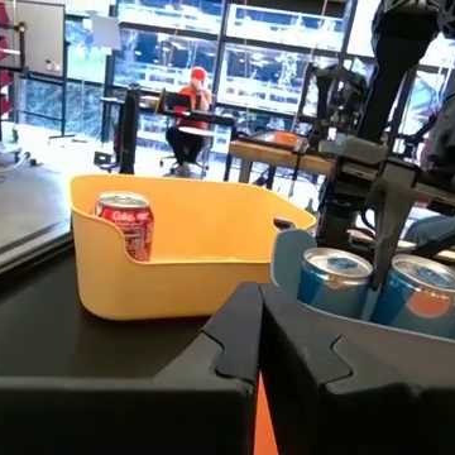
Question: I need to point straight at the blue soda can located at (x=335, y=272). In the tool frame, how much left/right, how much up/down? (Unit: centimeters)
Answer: It's 7.3 cm to the right and 7.5 cm down.

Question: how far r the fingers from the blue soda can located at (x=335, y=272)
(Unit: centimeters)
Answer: Looks like 20.4 cm.

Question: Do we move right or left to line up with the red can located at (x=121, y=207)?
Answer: Looks like left.

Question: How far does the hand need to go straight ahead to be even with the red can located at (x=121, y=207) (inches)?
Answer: 11.5 in or so.

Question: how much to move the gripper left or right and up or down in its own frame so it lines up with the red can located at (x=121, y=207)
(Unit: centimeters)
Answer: To center the red can located at (x=121, y=207) on the tool axis, the gripper moves 10.9 cm to the left and 6.1 cm down.

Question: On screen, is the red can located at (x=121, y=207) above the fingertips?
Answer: Yes.

